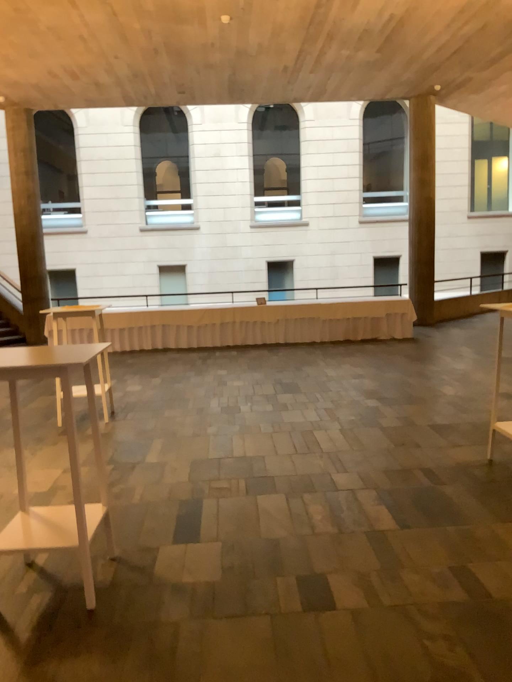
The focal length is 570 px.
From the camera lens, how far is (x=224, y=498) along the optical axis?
3.81 meters

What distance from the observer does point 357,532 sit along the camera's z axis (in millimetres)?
3240

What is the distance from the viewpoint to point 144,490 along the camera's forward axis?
400 cm

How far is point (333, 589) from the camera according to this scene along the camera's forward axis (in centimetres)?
271

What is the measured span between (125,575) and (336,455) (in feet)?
6.68

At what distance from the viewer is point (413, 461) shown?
13.9 ft

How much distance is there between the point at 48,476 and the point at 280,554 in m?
2.05

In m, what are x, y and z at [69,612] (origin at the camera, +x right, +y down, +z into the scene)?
(-0.86, 1.29, 2.63)

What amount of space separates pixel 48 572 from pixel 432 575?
1921 mm

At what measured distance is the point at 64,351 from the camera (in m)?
2.73

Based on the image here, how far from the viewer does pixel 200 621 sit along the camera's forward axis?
2.52m

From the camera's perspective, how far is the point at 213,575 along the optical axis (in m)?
2.88

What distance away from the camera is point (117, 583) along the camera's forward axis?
284cm

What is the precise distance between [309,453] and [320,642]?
2232 millimetres

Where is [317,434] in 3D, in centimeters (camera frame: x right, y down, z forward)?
(54, 87, 495)

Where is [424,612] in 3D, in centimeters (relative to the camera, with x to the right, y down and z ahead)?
(74, 122, 250)
